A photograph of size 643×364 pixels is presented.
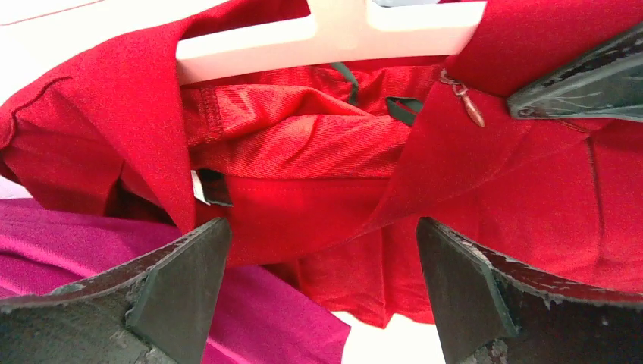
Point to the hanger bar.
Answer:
[318, 34]

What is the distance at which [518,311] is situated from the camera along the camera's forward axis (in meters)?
0.071

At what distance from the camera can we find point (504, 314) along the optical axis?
0.076 m

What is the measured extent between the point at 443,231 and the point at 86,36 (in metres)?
0.556

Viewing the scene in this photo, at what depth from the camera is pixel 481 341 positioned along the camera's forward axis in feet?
0.286

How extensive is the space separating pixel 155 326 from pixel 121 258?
118mm

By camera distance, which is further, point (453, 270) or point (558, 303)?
point (453, 270)

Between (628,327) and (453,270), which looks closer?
(628,327)

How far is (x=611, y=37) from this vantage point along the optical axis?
0.089 meters

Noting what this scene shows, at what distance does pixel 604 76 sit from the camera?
96mm

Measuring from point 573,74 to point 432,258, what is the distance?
7.6cm

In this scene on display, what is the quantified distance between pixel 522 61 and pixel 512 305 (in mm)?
75

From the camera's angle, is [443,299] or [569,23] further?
[443,299]

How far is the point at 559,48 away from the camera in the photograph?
0.309 ft

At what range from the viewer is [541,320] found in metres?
0.063

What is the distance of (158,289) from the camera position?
0.085 metres

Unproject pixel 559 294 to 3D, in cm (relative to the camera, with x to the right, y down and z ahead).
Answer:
(4.5, 2.2, 6.3)

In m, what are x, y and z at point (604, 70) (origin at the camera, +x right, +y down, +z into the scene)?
(0.080, -0.033, 0.094)
